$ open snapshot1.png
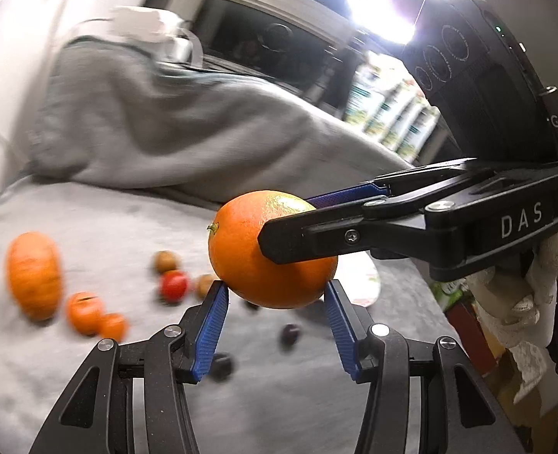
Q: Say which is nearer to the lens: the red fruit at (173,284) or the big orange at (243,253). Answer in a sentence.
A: The big orange is closer.
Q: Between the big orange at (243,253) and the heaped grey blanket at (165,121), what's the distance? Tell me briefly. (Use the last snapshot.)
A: Best guess: 24.6 cm.
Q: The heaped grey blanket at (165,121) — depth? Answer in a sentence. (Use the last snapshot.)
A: The camera is 25.8 cm from the heaped grey blanket at (165,121).
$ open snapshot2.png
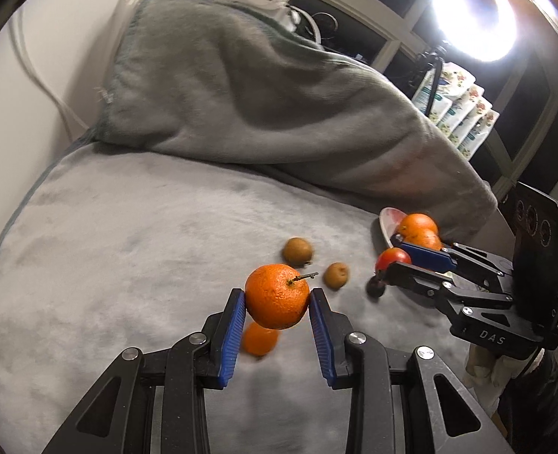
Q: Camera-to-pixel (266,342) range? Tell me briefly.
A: 14.3 cm.
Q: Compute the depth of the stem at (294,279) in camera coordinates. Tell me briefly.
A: Approximately 11.7 cm.
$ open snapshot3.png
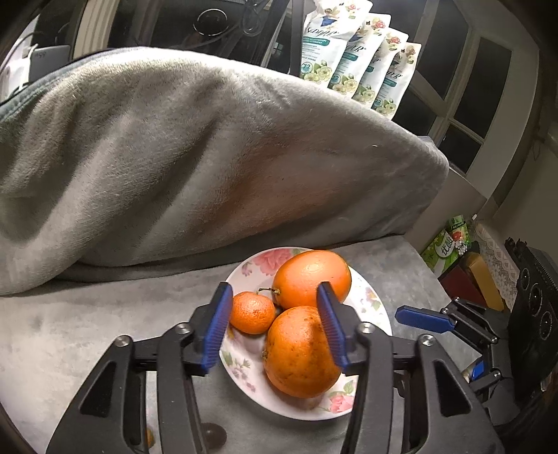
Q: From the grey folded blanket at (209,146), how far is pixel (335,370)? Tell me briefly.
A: 17.0 cm or so.
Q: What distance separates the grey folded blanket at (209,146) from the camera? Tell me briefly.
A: Estimated at 13.3 cm.
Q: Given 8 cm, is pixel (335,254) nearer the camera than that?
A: No.
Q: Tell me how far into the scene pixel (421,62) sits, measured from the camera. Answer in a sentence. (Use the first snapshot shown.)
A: The depth is 9.4 cm.
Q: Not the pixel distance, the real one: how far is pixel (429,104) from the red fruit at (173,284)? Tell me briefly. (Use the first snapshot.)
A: Looks like 72.9 cm.
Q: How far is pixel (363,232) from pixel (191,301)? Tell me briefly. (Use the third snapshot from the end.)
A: Approximately 20.6 cm.
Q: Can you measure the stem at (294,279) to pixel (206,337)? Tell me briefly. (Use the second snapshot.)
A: approx 5.5 cm
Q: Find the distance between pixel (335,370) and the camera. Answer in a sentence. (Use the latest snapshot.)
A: I'd estimate 11.3 cm.
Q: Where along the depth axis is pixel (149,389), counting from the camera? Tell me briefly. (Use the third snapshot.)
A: Approximately 11.5 cm.
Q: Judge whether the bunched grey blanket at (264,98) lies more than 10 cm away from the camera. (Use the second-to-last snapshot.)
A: Yes.
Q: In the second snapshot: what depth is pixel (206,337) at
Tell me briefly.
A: Roughly 7.7 cm.
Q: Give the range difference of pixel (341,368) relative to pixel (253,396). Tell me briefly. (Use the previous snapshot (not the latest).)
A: Roughly -5.6 cm.
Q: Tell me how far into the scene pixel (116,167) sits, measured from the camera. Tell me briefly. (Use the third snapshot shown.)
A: 10.9 cm.
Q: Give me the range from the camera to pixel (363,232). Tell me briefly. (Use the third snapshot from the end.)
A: Somewhere near 7.6 cm.
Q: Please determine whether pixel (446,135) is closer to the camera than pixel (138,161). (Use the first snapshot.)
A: No.
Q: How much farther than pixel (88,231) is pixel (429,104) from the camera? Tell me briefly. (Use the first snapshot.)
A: About 29.6 cm further away.
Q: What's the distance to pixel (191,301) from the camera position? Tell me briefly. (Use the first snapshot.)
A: Approximately 22.6 cm.
